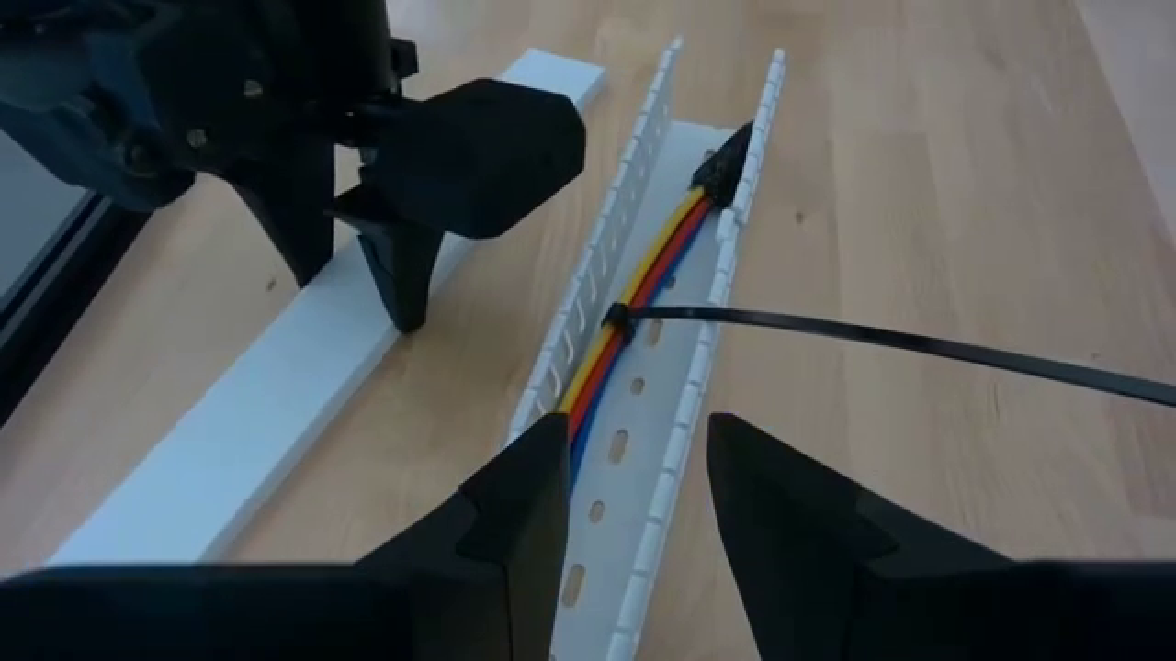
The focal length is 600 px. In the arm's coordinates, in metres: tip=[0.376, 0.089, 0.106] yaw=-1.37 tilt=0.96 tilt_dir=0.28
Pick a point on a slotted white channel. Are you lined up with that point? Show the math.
Slotted white channel: pixel (625, 461)
Going straight down, the gripper lands at: (657, 572)
Gap right in the image ≈ -0.009 m
Gap up in the image ≈ 0.037 m
Image right, in the arm's axes = (cos(yaw), sin(yaw)) = (cos(-1.37), sin(-1.37)) = (0.199, -0.980)
Image up, in the arm's axes = (-sin(yaw), cos(yaw)) = (0.980, 0.199)
Move = gap right × image right + gap up × image up = -0.009 × (0.199, -0.980) + 0.037 × (0.980, 0.199) = (0.034, 0.016) m
Target = tip + move = (0.376, 0.089) + (0.034, 0.016) = (0.410, 0.105) m
Length of the move = √(0.034² + 0.016²) = 0.038 m
Lined up (within 0.02 m)? 0.038 ≥ 0.02, so no
